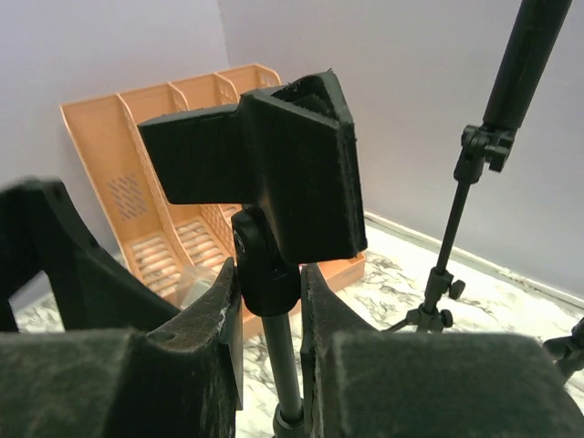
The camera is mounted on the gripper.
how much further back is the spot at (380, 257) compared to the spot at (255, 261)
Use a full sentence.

Compared with the spot at (255, 261), the spot at (380, 257) is farther from the lens by 508 mm.

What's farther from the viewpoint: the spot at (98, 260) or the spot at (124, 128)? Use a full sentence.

Comparing the spot at (98, 260) with the spot at (124, 128), the object at greater depth is the spot at (124, 128).

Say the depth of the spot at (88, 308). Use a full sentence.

Relative to the camera, the spot at (88, 308) sits at a depth of 200 mm.

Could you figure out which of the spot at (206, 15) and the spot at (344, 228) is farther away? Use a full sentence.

Seen from the camera, of the spot at (206, 15) and the spot at (344, 228) the further one is the spot at (206, 15).

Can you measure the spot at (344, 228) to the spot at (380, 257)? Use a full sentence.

Measured in 3D, the distance from the spot at (344, 228) to the spot at (380, 257) is 574 mm.

